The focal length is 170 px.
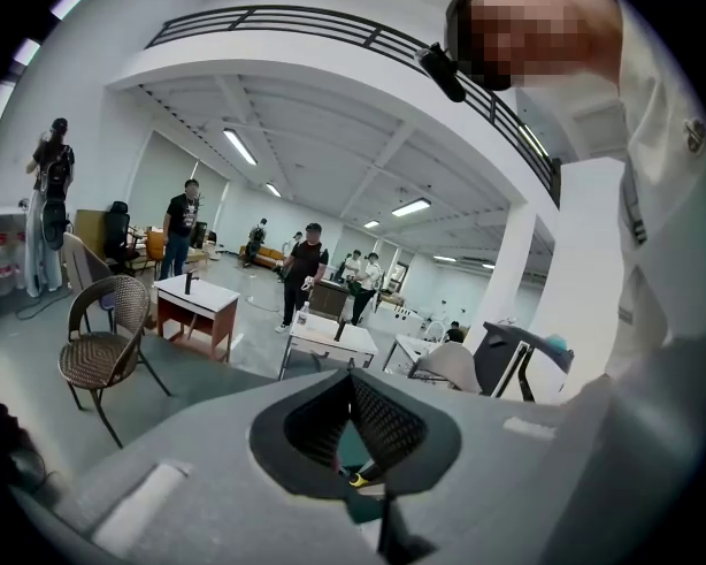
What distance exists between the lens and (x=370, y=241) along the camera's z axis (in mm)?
4685

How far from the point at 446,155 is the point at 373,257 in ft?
6.757

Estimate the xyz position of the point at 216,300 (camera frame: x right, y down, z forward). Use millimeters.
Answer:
(-1082, 146, 1170)

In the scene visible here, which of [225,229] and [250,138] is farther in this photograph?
[225,229]

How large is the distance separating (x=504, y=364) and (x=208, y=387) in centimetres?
211.7

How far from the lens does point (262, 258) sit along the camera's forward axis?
16.193ft

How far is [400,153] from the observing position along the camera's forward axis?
1968mm

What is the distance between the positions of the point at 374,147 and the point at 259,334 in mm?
3070

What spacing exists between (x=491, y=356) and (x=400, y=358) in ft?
7.187

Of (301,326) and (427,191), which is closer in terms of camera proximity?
(301,326)

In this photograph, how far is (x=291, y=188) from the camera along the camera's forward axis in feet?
14.699

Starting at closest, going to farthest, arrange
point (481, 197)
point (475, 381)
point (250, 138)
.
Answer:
point (475, 381) → point (481, 197) → point (250, 138)

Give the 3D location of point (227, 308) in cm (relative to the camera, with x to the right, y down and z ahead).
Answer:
(-103.9, 21.9, 124.3)

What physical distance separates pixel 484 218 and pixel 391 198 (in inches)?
76.14

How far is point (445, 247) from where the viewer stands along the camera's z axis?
429.0cm

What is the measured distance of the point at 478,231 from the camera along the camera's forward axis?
3.245 meters

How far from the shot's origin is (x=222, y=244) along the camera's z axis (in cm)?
472.4

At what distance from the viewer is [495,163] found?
3.847ft

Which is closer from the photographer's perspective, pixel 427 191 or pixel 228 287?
pixel 427 191

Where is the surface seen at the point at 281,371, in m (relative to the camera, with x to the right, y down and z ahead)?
(-0.599, 0.742, 1.298)

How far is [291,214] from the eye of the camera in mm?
4689

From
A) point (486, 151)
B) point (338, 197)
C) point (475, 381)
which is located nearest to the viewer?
point (475, 381)

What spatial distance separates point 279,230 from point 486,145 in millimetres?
5008
